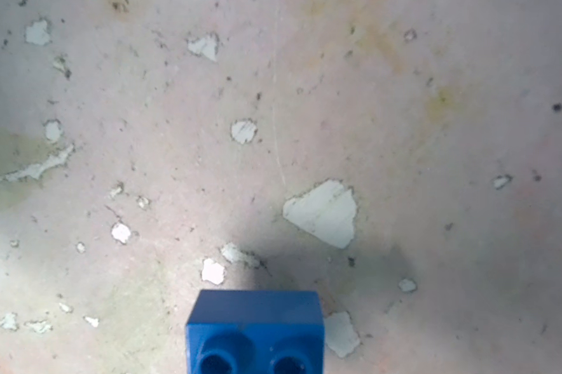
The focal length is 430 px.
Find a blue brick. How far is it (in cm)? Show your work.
Pixel: (253, 330)
Opposite edges: (186, 339), (324, 343)
Size in pixels = √((324 − 186)² + (343 − 339)²) = 138 px
Physical size ≈ 3.1 cm
Distance = focal length × physical size ÷ size in pixels = 430 × 3.1 ÷ 138 = 9.7 cm
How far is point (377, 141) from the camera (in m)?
0.118
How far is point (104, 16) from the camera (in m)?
0.120
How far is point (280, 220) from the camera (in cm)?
12.8
